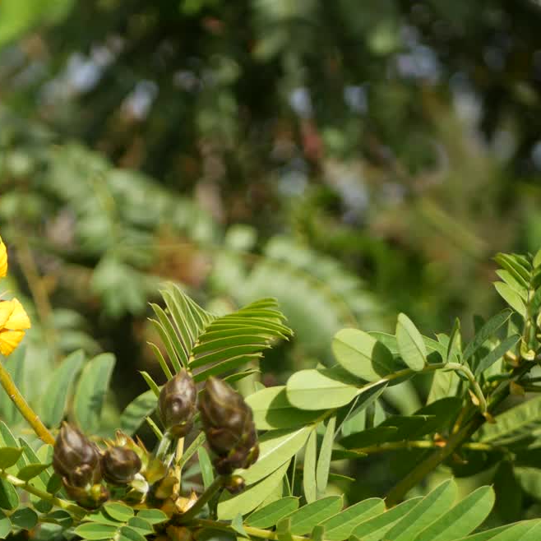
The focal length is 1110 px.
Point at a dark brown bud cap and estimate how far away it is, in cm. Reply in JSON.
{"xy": [178, 404], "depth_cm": 50.1}
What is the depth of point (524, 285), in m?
0.561
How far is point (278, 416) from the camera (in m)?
0.527
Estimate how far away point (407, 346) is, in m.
0.527
